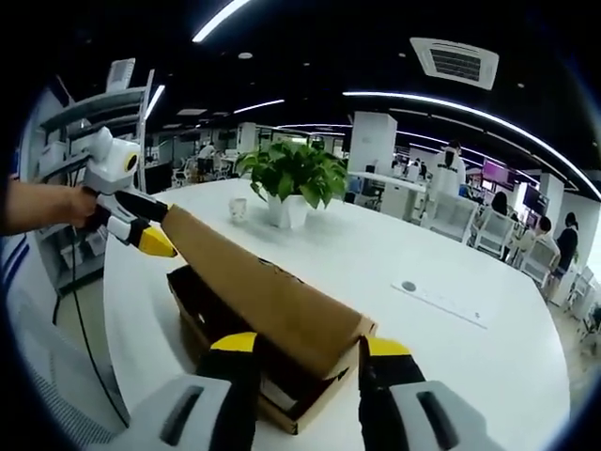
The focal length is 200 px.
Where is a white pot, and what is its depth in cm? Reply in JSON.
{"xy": [288, 213], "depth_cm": 66.8}
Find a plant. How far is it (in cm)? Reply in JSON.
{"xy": [305, 171], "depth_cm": 58.9}
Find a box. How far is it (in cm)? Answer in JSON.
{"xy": [312, 333], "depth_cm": 9.8}
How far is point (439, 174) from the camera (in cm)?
199.2
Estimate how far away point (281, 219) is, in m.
0.681
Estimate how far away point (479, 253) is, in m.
0.691
